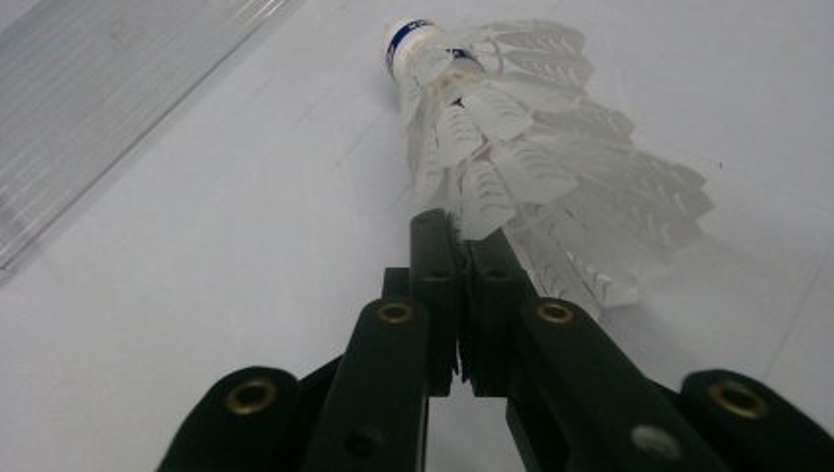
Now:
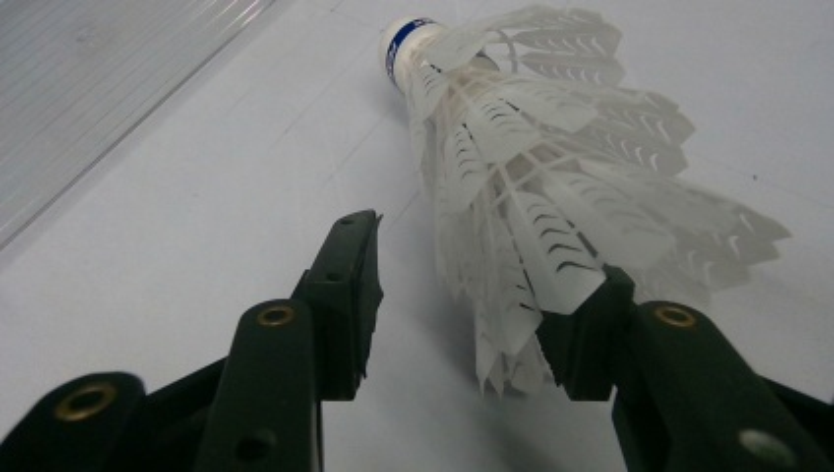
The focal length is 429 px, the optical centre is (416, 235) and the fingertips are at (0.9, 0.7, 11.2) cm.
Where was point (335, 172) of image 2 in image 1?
[342, 158]
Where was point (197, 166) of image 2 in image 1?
[220, 152]
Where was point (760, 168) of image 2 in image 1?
[725, 157]
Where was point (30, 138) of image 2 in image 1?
[72, 126]
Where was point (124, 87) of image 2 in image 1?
[154, 79]
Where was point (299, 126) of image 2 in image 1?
[311, 116]
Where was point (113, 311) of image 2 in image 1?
[146, 282]
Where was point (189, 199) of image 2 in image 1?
[213, 182]
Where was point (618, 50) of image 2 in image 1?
[585, 49]
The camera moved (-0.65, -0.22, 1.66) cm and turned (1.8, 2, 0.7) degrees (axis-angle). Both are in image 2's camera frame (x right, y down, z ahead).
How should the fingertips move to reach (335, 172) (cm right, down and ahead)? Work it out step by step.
In image 1: (342, 158)
Lens distortion: small
Without the rotation = (342, 158) rotated by (-1.8, -2, -0.7) degrees = (326, 172)
Parallax in x = 326 - 335 = -9 px, too small to triangulate
Depth by eye ≈ 15.3 cm
Right of the camera = (x - centre x) × depth / focal length = (335 - 416) × 15.3 / 429 = -2.9 cm
Down from the camera = (y - centre y) × depth / focal length = (172 - 235) × 15.3 / 429 = -2.2 cm
Offset = (right, down, depth) - fingertips = (-2.9, -2.2, 15.3) - (0.9, 0.7, 11.2) = (-3.8, -2.9, 4.1) cm
Between the fingers? no
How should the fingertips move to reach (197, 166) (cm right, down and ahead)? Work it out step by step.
In image 1: (220, 152)
Lens distortion: small
Without the rotation = (220, 152) rotated by (-1.8, -2, -0.7) degrees = (202, 167)
Parallax in x = 202 - 197 = 5 px, too small to triangulate
Depth by eye ≈ 16.5 cm
Right of the camera = (x - centre x) × depth / focal length = (197 - 416) × 16.5 / 429 = -8.4 cm
Down from the camera = (y - centre y) × depth / focal length = (166 - 235) × 16.5 / 429 = -2.7 cm
Offset = (right, down, depth) - fingertips = (-8.4, -2.7, 16.5) - (0.9, 0.7, 11.2) = (-9.3, -3.4, 5.3) cm
Between the fingers? no
